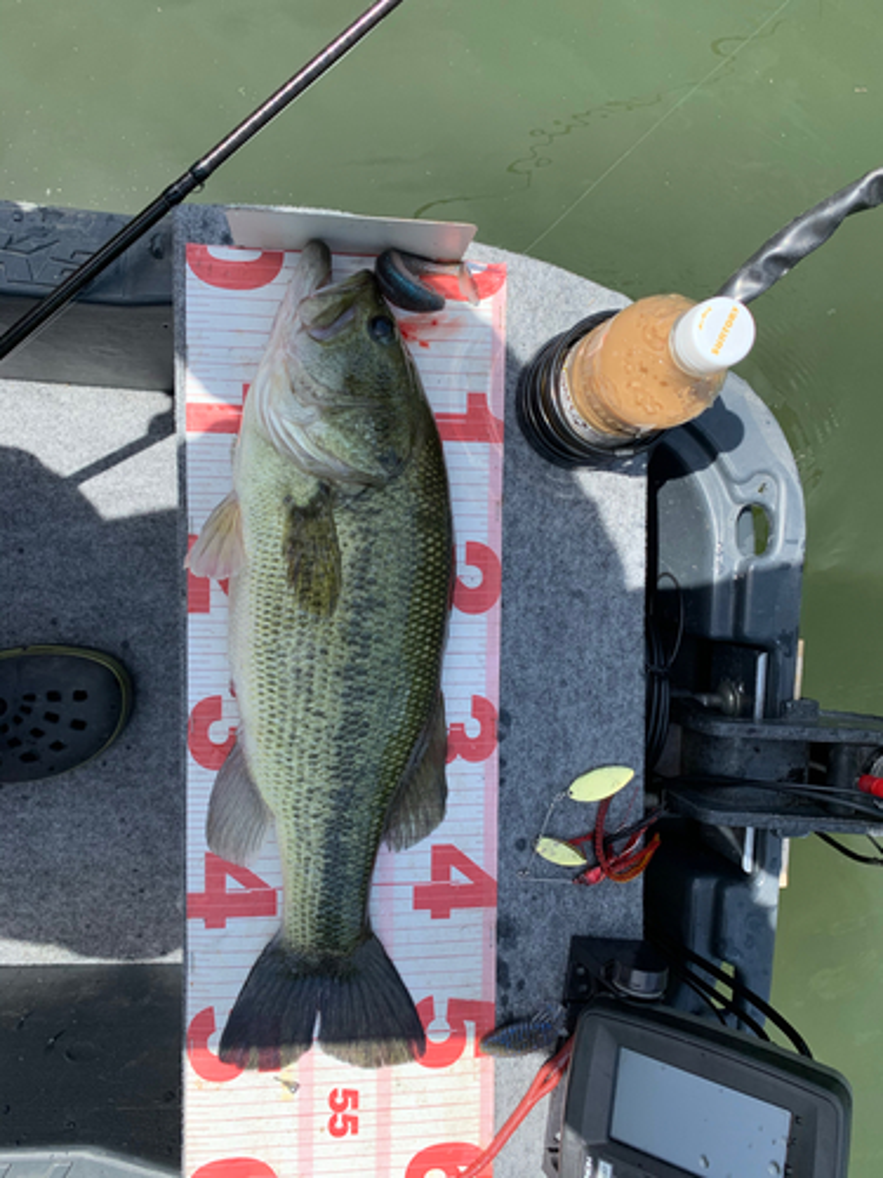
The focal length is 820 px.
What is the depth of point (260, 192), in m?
0.772
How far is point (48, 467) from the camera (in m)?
0.741
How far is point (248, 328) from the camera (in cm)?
57.8
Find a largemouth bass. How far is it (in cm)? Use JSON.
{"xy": [330, 660], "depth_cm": 51.5}
